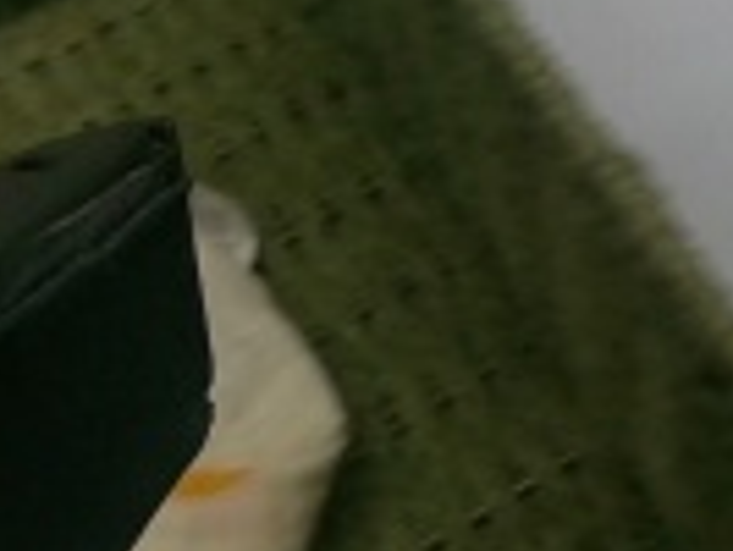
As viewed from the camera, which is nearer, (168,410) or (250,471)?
(168,410)

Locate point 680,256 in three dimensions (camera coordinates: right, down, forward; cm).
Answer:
(3.6, -0.2, 13.6)

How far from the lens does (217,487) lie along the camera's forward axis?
0.229 metres

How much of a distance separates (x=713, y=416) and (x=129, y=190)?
0.087 metres

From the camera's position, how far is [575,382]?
0.236 m

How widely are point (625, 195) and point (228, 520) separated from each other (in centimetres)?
11.5

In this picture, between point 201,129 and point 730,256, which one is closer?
point 730,256

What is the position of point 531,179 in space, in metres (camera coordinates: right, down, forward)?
(0.024, -0.014, 0.176)

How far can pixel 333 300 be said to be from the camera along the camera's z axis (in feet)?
0.887

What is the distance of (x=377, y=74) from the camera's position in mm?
272

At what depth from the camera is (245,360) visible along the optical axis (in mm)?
251

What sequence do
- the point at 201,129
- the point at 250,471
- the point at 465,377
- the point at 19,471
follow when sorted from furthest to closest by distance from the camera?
the point at 201,129
the point at 465,377
the point at 250,471
the point at 19,471

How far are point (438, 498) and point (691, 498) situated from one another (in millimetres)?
69

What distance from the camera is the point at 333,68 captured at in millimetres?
295

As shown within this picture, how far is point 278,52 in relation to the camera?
30.1 centimetres

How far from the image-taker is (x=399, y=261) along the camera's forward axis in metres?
0.270

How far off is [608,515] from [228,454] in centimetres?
7.3

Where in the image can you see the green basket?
(614, 366)
